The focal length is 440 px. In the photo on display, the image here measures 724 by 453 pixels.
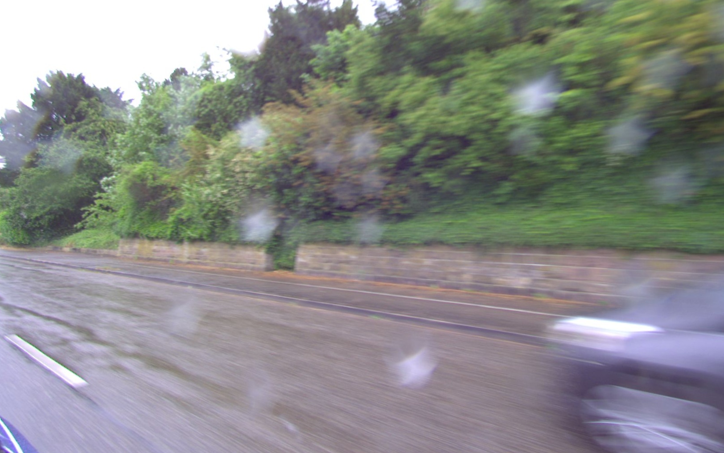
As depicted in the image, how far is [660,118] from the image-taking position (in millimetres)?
7580

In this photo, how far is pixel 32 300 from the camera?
31.2 feet

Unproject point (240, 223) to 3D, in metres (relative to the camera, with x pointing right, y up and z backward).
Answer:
(-4.09, 0.11, -15.05)

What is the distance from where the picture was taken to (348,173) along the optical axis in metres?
10.9

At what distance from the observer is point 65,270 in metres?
17.5

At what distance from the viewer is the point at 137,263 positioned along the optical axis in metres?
19.5

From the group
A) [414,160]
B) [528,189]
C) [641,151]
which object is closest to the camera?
[641,151]

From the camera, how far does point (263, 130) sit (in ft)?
49.0

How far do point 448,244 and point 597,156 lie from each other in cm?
345

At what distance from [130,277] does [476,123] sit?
1132 centimetres

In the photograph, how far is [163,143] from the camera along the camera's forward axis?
77.5 ft

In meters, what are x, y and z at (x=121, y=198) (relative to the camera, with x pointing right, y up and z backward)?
(-12.33, 1.37, -22.96)

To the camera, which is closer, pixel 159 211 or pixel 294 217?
pixel 294 217

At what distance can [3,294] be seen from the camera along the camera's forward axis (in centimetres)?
1047

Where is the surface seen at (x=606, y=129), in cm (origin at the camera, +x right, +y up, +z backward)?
(471, 182, -852)

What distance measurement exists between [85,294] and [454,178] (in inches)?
359

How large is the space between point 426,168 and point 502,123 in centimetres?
203

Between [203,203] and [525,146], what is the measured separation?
36.7 ft

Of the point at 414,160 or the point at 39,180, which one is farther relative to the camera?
the point at 39,180

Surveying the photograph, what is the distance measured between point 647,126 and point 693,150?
0.90m

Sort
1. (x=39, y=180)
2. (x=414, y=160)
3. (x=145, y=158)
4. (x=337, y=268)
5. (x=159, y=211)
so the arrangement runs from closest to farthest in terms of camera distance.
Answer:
(x=414, y=160)
(x=337, y=268)
(x=159, y=211)
(x=145, y=158)
(x=39, y=180)

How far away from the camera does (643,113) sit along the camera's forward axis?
8.76 meters

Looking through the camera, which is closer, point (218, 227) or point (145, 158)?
point (218, 227)
